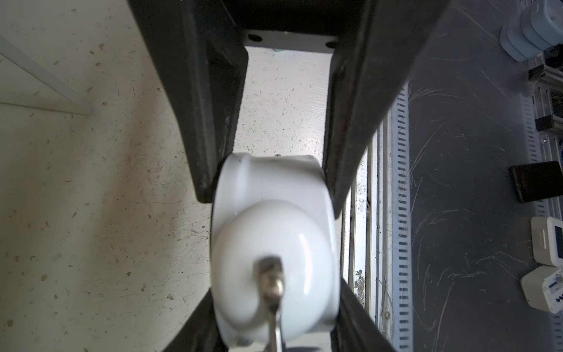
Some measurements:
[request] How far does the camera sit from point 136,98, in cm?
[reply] About 26.1 centimetres
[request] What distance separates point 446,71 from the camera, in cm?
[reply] About 41.3 centimetres
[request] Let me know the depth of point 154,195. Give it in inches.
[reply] About 9.8 inches
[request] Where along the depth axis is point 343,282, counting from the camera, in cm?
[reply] About 8.7 centimetres
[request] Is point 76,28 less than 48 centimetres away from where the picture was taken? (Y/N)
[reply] Y
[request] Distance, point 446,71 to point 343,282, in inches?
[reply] About 20.6 inches
